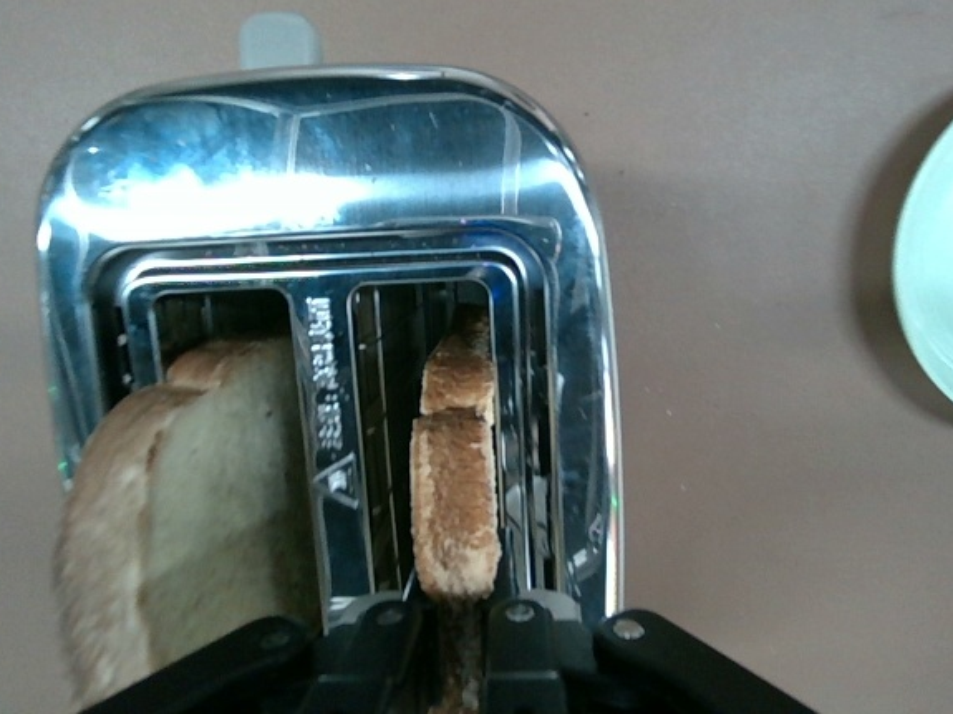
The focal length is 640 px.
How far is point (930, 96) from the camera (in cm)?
33.1
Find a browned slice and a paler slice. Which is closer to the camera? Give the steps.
Browned slice: at (456, 484), depth ≈ 12.5 cm
Paler slice: at (193, 484), depth ≈ 14.7 cm
Depths: 12.5 < 14.7
Answer: browned slice
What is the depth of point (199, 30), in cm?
32.5
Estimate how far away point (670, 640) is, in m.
0.108
